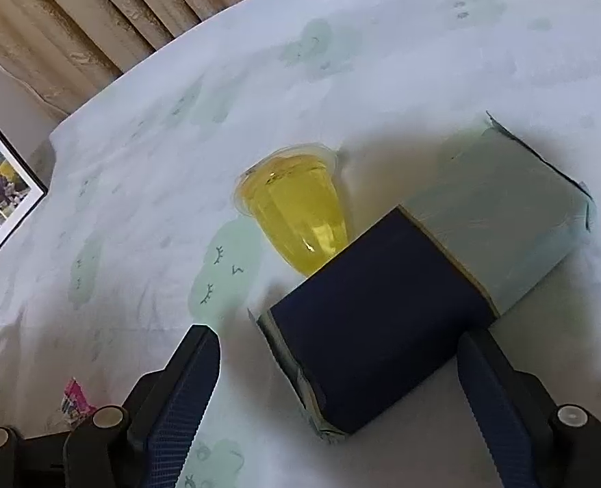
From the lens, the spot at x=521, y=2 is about 18.8 cm away.
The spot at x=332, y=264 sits 14.5 cm from the camera.
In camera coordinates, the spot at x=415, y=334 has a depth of 11.4 cm.
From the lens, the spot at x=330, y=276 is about 14.3 cm away.
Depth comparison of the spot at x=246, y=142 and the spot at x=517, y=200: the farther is the spot at x=246, y=142.
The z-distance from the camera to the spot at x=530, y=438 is 6.7 cm.
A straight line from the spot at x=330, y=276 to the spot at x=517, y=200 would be 6.7 cm long.
